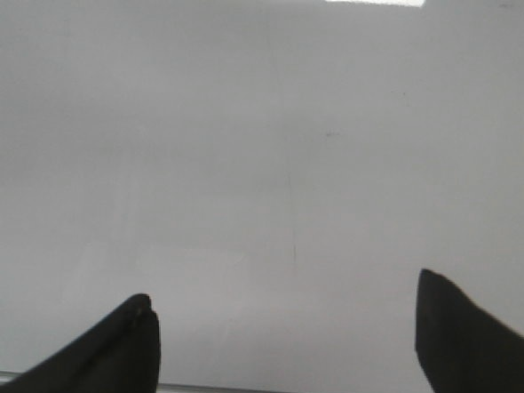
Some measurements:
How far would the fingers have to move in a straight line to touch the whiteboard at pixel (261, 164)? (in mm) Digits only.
205
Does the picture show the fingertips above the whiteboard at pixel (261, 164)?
no
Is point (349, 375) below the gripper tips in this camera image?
yes
